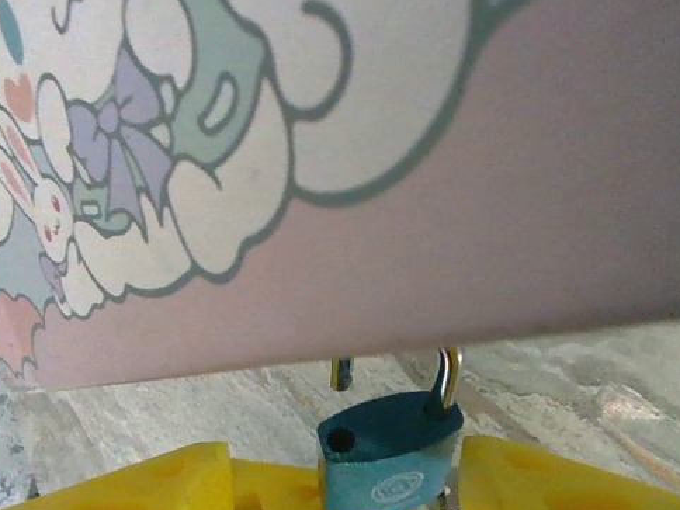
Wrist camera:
(1) In this picture, how far from the camera is pixel [325, 439]?
Solution: ~96 mm
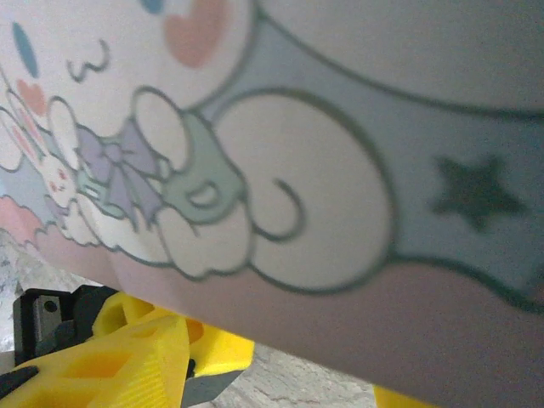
(2) In this picture, how far from the camera is pixel [101, 381]?
Solution: ~60 mm
